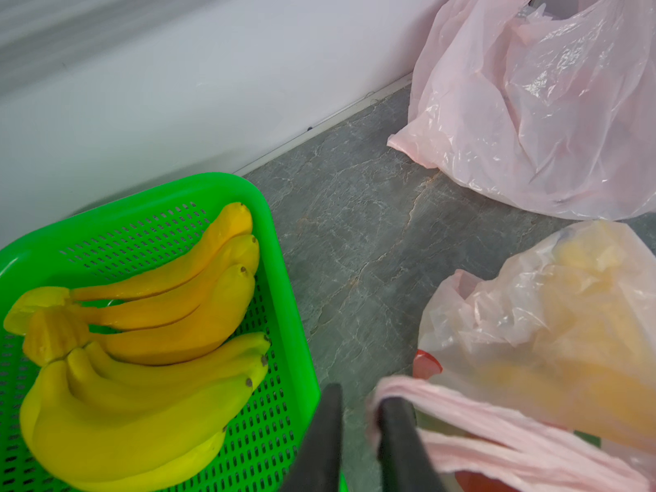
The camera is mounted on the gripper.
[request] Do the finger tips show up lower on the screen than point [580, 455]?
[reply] No
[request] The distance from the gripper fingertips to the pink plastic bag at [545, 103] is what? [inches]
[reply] 15.9 inches
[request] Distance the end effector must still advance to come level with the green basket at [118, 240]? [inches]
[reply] 7.0 inches
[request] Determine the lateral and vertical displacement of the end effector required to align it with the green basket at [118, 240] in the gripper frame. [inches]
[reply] Left 9.0 inches, down 1.2 inches
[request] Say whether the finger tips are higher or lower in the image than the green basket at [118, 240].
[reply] Lower
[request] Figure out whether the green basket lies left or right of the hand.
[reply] Left
